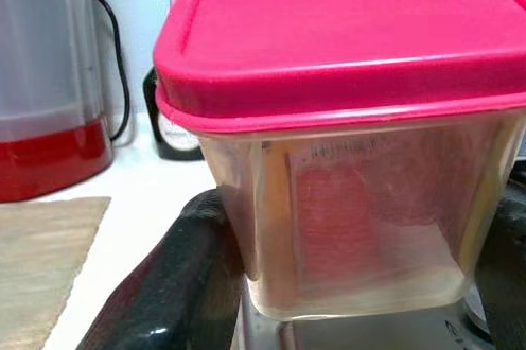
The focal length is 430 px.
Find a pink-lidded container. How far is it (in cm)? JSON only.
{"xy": [358, 67], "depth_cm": 5.7}
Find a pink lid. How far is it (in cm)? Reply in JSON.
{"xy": [367, 19], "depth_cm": 7.0}
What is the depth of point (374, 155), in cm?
6.8
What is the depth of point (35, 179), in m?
0.386
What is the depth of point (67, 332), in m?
0.205
